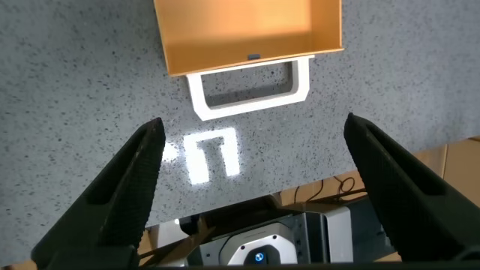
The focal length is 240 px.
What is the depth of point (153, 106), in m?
0.291
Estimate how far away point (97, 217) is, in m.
0.066
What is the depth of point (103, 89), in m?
0.271
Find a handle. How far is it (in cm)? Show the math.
Position in the image: (235, 108)
Opposite edges: (192, 98), (308, 77)
Apparent size = √((308 − 192)² + (98 − 77)²) = 118 px
Real size ≈ 14.5 cm
Depth = focal length × real size / apparent size = 240 × 14.5 / 118 = 29.5 cm
